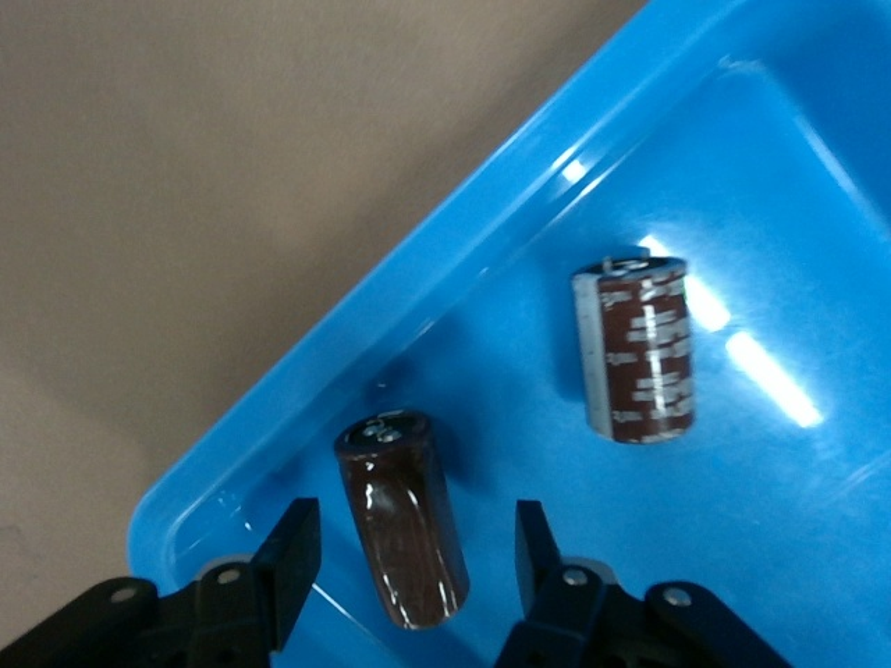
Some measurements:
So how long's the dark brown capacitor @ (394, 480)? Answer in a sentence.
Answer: The estimated length of the dark brown capacitor @ (394, 480) is 6.5 cm.
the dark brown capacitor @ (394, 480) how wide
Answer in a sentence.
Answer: The dark brown capacitor @ (394, 480) has a width of 2.8 cm.
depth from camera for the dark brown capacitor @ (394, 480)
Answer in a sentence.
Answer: In this image, the depth of the dark brown capacitor @ (394, 480) is roughly 14.8 cm.
